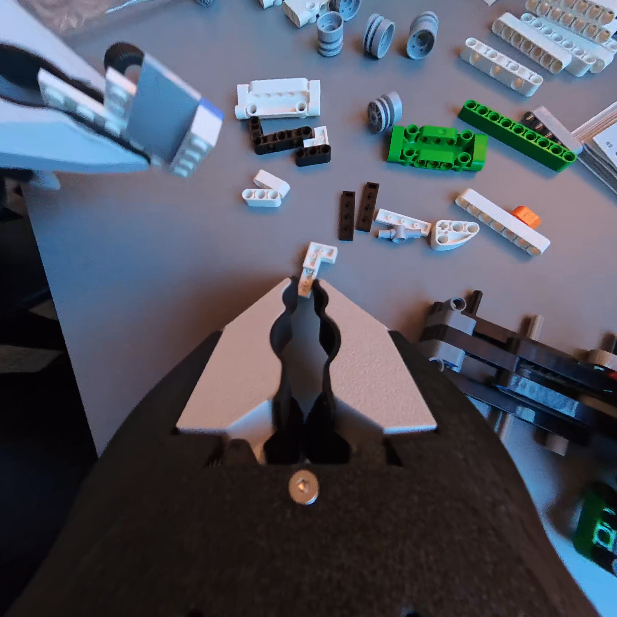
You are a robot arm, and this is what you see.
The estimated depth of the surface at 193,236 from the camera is 167 mm.
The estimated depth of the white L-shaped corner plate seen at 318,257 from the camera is 152 mm.
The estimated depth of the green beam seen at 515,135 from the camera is 155 mm.
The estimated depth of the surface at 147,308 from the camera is 160 mm.
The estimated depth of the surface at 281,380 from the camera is 76 mm.
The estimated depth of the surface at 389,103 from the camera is 156 mm.
